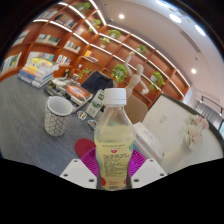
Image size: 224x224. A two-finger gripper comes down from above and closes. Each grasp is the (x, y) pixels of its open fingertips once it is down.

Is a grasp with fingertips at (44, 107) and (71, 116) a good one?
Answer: Yes

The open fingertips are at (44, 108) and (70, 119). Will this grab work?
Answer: Yes

